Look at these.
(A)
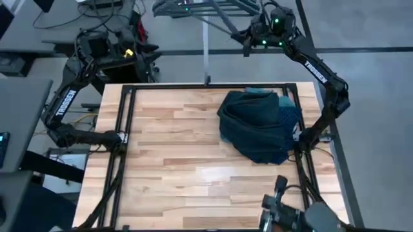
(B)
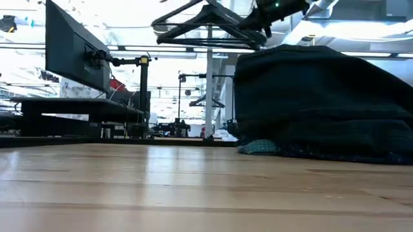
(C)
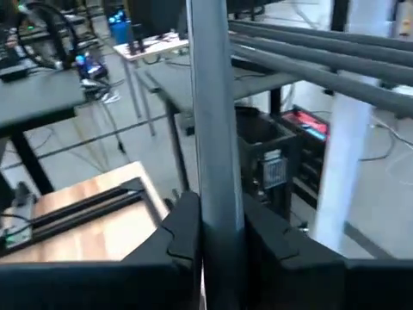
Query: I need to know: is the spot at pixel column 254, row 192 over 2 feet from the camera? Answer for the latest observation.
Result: Yes.
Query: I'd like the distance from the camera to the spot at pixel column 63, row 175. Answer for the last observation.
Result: Somewhere near 7.1 feet.
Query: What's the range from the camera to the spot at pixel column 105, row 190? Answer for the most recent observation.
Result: 2.5 feet, roughly.
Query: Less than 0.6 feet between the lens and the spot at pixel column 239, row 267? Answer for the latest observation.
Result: Yes.
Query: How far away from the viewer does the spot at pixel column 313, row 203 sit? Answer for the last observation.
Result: Close to 5.7 feet.
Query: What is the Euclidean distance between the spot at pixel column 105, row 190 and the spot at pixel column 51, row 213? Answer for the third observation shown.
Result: Somewhere around 0.5 feet.
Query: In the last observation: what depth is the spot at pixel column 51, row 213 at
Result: Approximately 2.3 feet.
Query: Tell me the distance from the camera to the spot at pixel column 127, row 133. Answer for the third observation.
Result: Depth: 8.8 feet.
